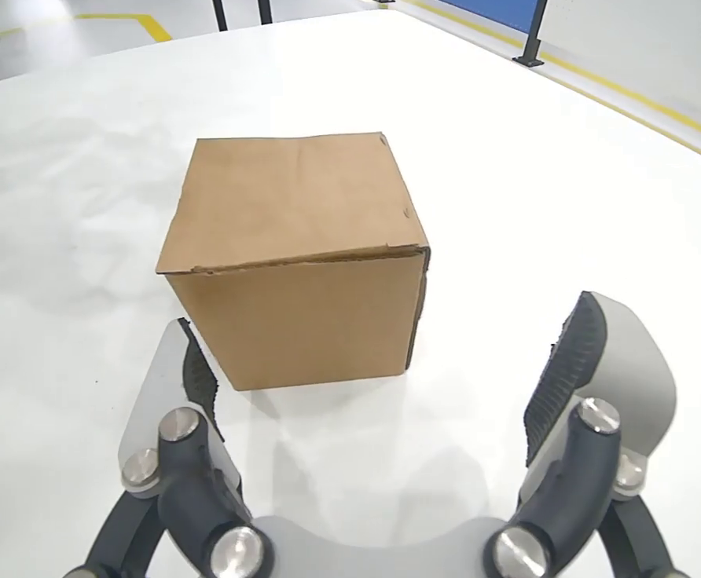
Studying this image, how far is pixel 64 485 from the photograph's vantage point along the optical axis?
0.160 metres

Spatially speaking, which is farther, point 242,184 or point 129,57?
point 129,57

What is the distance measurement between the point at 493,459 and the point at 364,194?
0.392ft

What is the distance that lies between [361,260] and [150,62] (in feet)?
1.561

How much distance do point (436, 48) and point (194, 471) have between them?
55.4cm

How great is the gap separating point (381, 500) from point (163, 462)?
99mm

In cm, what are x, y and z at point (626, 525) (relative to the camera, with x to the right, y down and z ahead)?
(5.1, 4.5, 6.5)

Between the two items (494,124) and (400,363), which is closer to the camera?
(400,363)

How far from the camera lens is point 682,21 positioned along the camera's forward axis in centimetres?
140.4

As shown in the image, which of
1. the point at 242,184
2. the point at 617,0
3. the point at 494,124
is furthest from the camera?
the point at 617,0

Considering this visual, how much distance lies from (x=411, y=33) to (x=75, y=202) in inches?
18.52

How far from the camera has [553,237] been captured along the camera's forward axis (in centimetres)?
24.3

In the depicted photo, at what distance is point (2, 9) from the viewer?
9.081 ft

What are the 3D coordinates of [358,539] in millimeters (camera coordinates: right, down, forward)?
(2, 93, 141)

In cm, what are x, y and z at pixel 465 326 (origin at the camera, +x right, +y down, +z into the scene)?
(5.9, 2.3, 20.0)

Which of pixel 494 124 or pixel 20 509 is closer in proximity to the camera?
pixel 20 509

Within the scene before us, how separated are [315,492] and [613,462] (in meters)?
0.120

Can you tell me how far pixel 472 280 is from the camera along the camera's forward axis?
22.1 centimetres

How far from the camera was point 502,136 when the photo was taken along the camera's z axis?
1.088 ft

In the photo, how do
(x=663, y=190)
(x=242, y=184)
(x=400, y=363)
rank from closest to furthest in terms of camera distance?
(x=242, y=184) → (x=400, y=363) → (x=663, y=190)

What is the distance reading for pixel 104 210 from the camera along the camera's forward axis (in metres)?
0.277

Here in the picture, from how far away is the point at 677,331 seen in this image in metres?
0.190

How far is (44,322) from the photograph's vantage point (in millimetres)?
215
